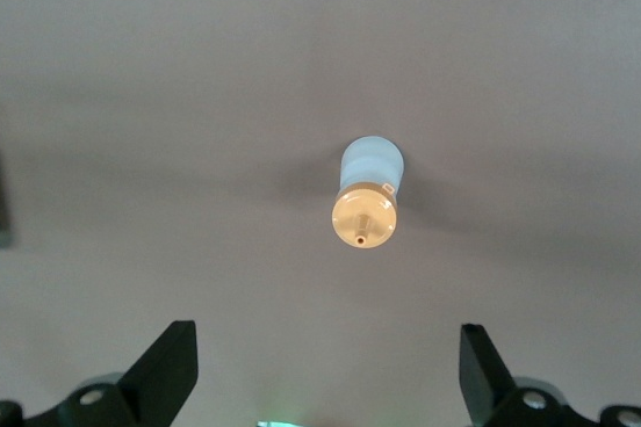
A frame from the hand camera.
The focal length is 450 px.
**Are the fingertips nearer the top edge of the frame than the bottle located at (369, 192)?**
No.

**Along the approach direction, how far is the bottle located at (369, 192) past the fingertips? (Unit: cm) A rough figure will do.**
Roughly 20 cm.

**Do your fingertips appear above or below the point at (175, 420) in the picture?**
The fingertips appear above the point at (175, 420) in the picture.

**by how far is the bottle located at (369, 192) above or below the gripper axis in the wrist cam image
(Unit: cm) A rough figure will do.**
Approximately 2 cm up.

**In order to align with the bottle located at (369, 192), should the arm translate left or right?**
Confirmed: right.

